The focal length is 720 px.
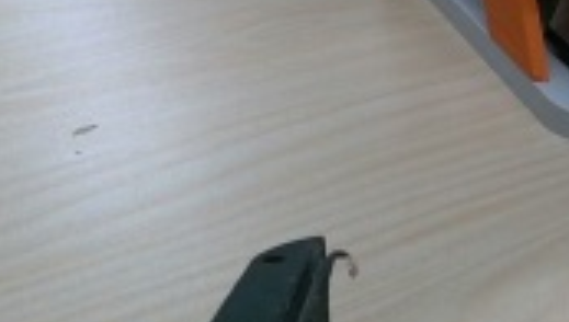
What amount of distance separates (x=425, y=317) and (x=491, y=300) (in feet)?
0.071

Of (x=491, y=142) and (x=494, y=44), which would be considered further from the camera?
(x=494, y=44)

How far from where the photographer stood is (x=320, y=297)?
95 mm

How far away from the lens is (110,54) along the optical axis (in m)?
0.326

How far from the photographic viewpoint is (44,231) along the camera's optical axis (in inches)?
9.76

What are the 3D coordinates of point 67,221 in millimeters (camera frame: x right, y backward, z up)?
(-69, -251, -21)

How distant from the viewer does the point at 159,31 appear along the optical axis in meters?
0.339

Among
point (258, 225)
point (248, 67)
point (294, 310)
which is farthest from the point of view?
point (248, 67)

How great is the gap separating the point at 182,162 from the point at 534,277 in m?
0.131

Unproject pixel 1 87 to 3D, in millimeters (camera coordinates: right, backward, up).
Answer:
(-108, -313, 28)

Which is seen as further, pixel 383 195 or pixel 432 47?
pixel 432 47

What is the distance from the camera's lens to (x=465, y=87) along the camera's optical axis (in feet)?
0.960

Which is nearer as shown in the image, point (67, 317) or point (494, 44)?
point (67, 317)

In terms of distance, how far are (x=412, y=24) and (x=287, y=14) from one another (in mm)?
58

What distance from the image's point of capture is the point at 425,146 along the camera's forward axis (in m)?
0.266

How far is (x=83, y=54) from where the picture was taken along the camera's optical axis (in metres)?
0.329

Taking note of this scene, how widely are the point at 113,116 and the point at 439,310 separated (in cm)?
15.1

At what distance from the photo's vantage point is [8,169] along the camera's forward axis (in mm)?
273

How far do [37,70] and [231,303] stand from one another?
0.844 feet

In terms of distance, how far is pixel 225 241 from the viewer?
237 millimetres

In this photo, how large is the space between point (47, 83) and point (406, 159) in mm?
149

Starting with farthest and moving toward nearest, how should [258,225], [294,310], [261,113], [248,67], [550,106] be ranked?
[248,67], [261,113], [550,106], [258,225], [294,310]

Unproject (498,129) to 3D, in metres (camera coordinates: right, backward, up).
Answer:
(0.083, -0.270, 0.013)
